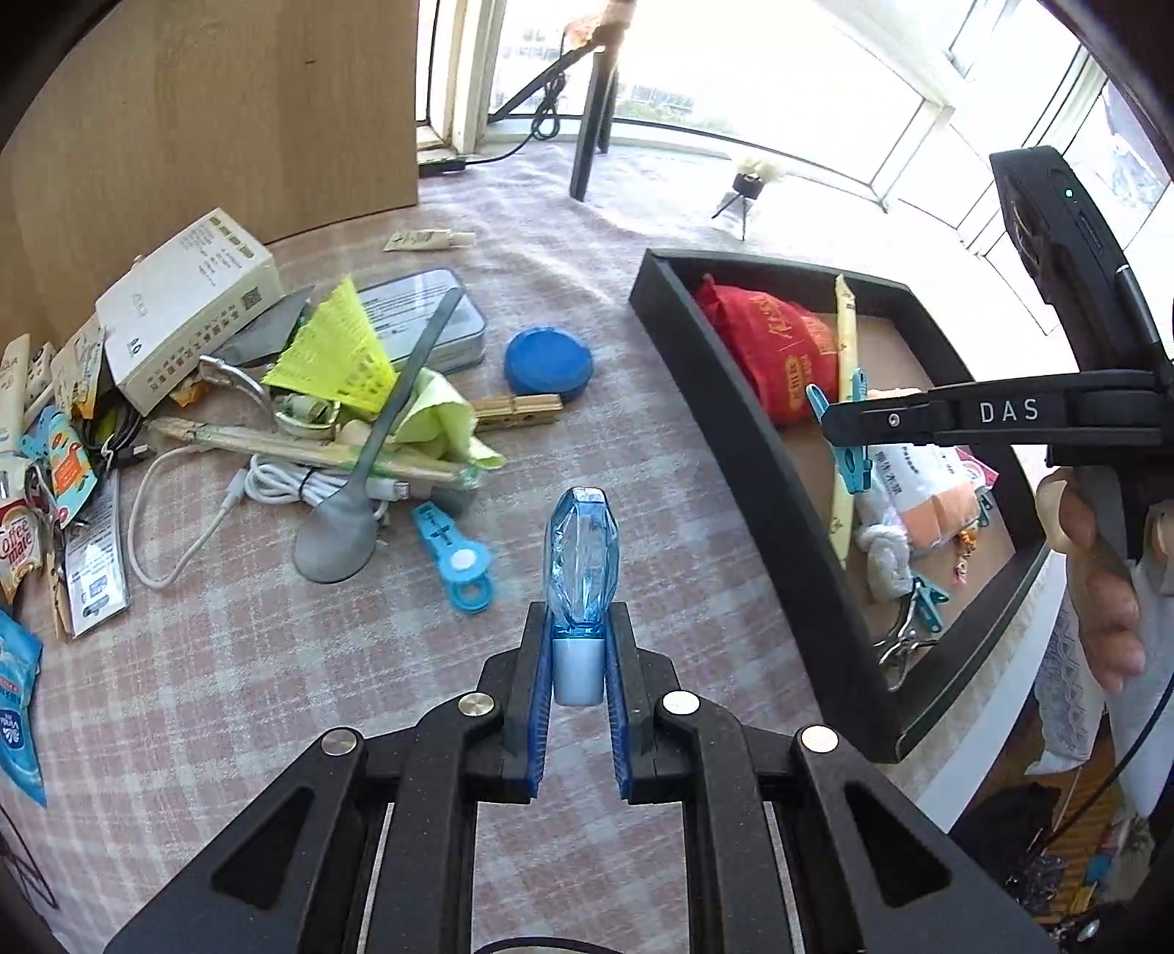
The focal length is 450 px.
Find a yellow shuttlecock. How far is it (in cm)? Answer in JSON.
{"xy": [336, 359], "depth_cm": 16.3}
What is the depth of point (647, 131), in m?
0.45
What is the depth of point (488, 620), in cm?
18.8
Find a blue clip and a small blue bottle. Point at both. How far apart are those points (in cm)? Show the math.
Blue clip: pixel (462, 561), depth ≈ 16.9 cm
Small blue bottle: pixel (580, 581), depth ≈ 11.0 cm
Difference in the image plane ≈ 4.6 cm
Depth difference = 16.9 - 11.0 = 5.9 cm
Total distance = √(difference in the image plane² + depth difference²) = √(4.6² + 5.9²) = 7.5 cm
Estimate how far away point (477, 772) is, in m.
0.07
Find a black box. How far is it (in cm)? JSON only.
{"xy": [878, 720], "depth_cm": 15.9}
